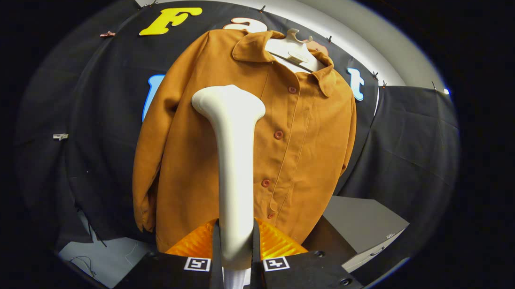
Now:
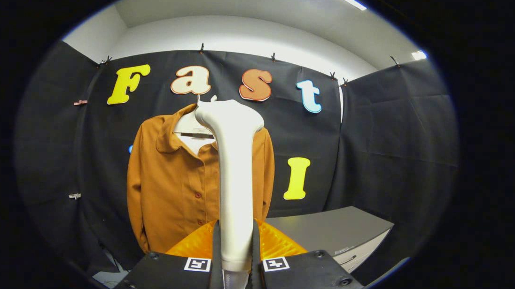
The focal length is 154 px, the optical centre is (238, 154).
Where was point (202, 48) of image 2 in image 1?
[263, 8]
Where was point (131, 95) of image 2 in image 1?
[172, 28]
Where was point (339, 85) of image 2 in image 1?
[379, 85]
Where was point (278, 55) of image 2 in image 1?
[334, 40]
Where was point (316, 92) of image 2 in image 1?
[361, 82]
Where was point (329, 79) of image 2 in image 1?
[371, 77]
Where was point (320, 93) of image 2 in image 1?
[364, 84]
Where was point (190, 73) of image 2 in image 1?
[247, 23]
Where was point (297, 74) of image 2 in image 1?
[348, 61]
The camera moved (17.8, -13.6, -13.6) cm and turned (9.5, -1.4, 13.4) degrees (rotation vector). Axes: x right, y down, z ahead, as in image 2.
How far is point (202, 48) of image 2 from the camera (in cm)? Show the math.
Match in image 1: (263, 8)
Lens distortion: too large to triangulate
Depth by eye ≈ 78.3 cm
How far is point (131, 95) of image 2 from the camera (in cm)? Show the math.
Match in image 1: (172, 28)
Lens distortion: too large to triangulate
Depth by eye ≈ 69.6 cm
